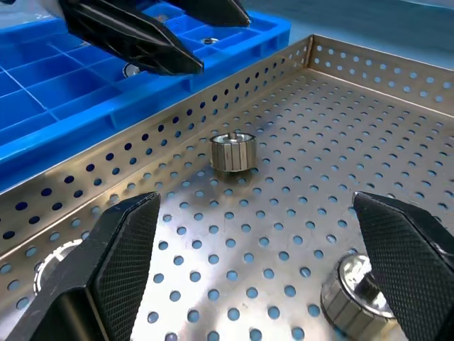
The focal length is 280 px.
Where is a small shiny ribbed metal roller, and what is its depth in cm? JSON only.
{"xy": [234, 149], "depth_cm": 19.8}
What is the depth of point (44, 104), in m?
0.257
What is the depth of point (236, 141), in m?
0.202
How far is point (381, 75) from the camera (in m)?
0.294
